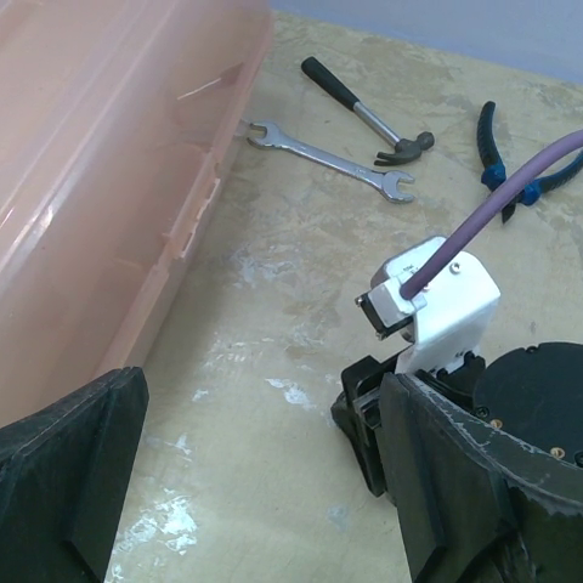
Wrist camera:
Does the pink bin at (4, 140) sit on the left-hand side of the gripper in this picture? Write 1 for yes and 0 for no.

1

What's the along-axis gap between the gripper tips and the pink bin?

Roughly 12.5 centimeters

